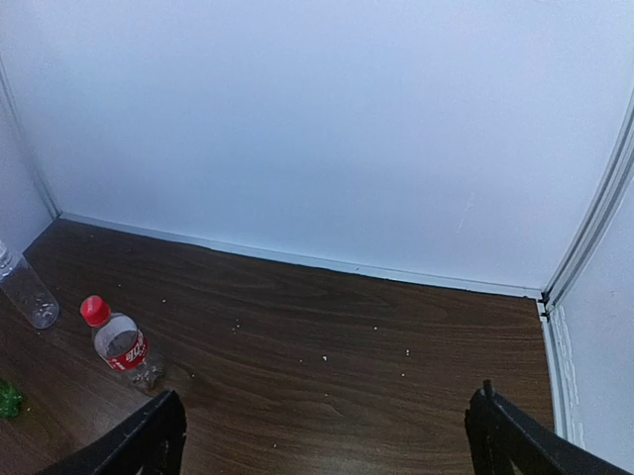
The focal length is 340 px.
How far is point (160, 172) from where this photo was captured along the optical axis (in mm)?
548

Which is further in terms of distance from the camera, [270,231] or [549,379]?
[270,231]

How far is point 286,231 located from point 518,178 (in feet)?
1.217

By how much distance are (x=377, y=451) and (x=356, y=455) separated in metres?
0.026

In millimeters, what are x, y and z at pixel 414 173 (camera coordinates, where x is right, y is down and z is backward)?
(126, -84, -442)

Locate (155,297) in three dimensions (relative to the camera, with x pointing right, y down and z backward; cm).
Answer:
(-27.9, 10.3, -51.0)

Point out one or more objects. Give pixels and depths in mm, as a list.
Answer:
- red-label bottle (126, 350): 326 mm

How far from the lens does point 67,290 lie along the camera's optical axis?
515mm

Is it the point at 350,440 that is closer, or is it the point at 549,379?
the point at 350,440

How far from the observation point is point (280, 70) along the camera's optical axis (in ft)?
1.292

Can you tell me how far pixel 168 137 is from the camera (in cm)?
49.7

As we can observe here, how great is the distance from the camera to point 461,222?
1.542 feet

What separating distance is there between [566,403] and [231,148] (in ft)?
2.056

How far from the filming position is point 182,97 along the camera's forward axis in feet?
1.463

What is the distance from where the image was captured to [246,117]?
17.62 inches

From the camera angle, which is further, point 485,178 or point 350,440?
point 485,178

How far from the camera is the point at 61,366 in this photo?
393 millimetres

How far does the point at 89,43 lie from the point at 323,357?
631 mm
